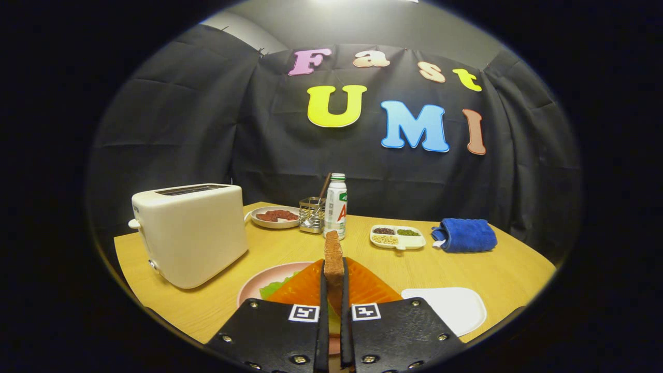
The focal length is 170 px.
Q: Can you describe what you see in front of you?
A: My gripper is holding a slice of bread over a table with a white toaster, plates of food, a bottle and a blue cloth, with colourful letters on a black curtain behind.
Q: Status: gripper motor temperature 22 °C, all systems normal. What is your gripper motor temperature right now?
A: My gripper motor temperature is 22 °C.
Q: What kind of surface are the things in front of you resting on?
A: A light wooden table.
Q: Please tell me the depth of the pink plate at [254, 290] as seen from the camera. (Unit: inches) Return JSON.
A: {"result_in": 7.4}
Q: Tell me the distance between the spot at [225, 285] and the folded blue cloth at [466, 234]. (Unit: inches) Return JSON.
A: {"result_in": 21.8}
Q: What is the direct line distance between the white bottle at [336, 206] and the pink plate at [254, 290], in inches? Return JSON.
A: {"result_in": 12.4}
Q: Depth of the spot at [272, 129] minus depth of the folded blue cloth at [466, 234], in inches? Return JSON.
A: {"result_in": 19.0}
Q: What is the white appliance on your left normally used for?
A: Toasting bread.
